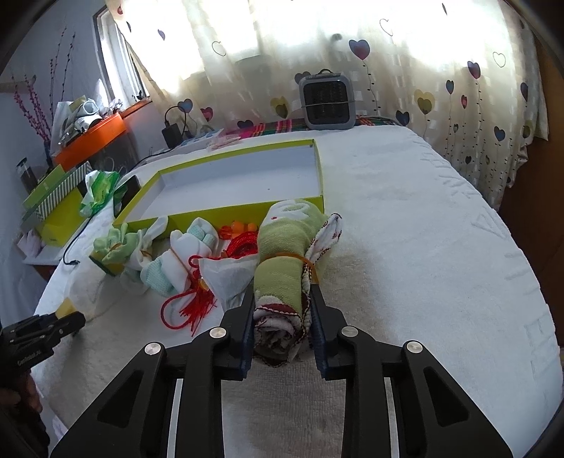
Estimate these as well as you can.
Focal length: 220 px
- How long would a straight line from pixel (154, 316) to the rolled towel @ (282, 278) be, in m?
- About 0.139 m.
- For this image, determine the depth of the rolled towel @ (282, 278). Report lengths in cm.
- About 10.4 cm.
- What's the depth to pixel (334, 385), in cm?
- About 10.5 cm.
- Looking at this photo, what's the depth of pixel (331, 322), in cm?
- About 8.3 cm.
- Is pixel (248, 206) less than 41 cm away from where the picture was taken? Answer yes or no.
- Yes.
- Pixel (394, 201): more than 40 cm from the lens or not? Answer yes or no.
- No.
